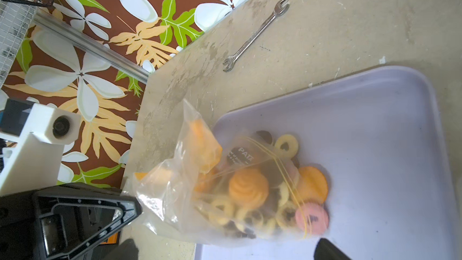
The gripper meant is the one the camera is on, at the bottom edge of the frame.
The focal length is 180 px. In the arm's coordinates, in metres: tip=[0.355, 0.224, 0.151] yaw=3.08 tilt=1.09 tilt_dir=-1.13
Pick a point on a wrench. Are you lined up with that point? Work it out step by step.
Wrench: at (282, 5)
Where the gripper would land, going straight down: (316, 243)
Offset right in the image ≈ 0.014 m (measured in the arm's xy plane; from this camera angle, the point appears left of the landing spot)
Offset up in the image ≈ 0.334 m
Image right, in the arm's axes = (cos(yaw), sin(yaw)) = (cos(3.08), sin(3.08)) = (-0.998, 0.062)
Image up, in the arm's axes = (-sin(yaw), cos(yaw)) = (-0.062, -0.998)
Move = offset right × image right + offset up × image up = 0.014 × (-0.998, 0.062) + 0.334 × (-0.062, -0.998) = (-0.035, -0.332) m
Target = tip + move = (0.355, 0.224) + (-0.035, -0.332) = (0.320, -0.108) m
Length of the move = √((-0.035)² + (-0.332)²) = 0.334 m
Lined up (within 0.02 m)? 0.334 ≥ 0.02, so no
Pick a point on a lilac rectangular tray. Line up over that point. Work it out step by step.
Lilac rectangular tray: at (363, 122)
Where the gripper would land, going straight down: (316, 243)
Offset right in the image ≈ 0.067 m
Offset up in the image ≈ 0.104 m
Image right, in the arm's axes = (cos(yaw), sin(yaw)) = (cos(3.08), sin(3.08)) = (-0.998, 0.062)
Image up, in the arm's axes = (-sin(yaw), cos(yaw)) = (-0.062, -0.998)
Move = offset right × image right + offset up × image up = 0.067 × (-0.998, 0.062) + 0.104 × (-0.062, -0.998) = (-0.073, -0.100) m
Target = tip + move = (0.355, 0.224) + (-0.073, -0.100) = (0.282, 0.124) m
Length of the move = √((-0.073)² + (-0.100)²) = 0.124 m
Lined up to begin with (within 0.02 m)? 0.124 ≥ 0.02, so no
